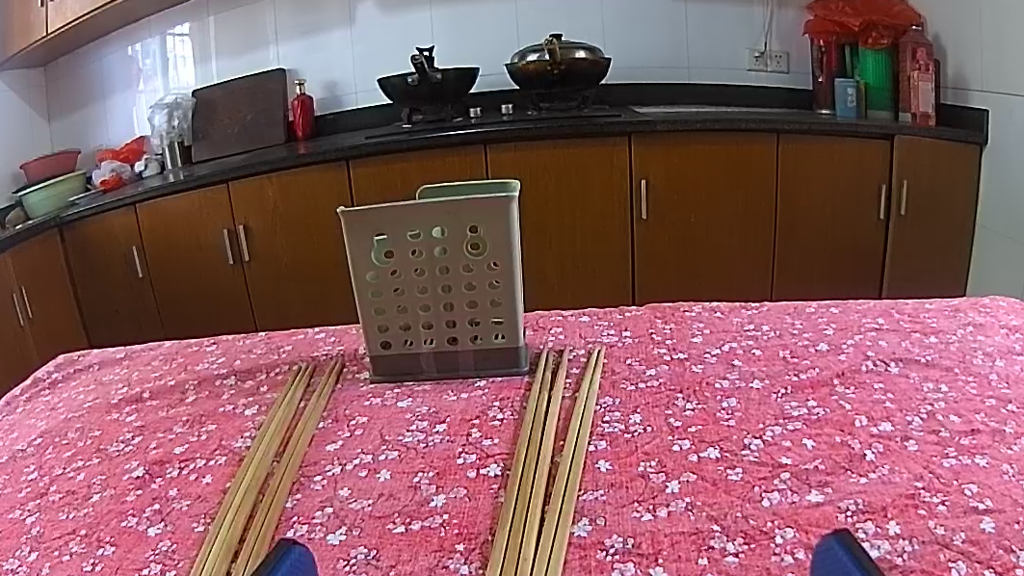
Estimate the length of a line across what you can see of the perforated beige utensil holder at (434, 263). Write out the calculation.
Real size: about 12.7 cm
Edge pixels: (354, 287), (521, 275)
Size in pixels = sqrt((521 - 354)^2 + (287 - 275)^2) = 167 px
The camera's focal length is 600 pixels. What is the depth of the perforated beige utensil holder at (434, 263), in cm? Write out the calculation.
Depth = focal length * real size / size in pixels = 600 * 12.7 / 167 = 45.6 cm
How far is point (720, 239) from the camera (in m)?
1.60
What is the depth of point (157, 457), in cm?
36.0
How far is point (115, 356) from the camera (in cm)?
53.9
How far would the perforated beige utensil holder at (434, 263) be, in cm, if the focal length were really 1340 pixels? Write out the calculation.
Depth = focal length * real size / size in pixels = 1340 * 12.7 / 167 = 101.9 cm
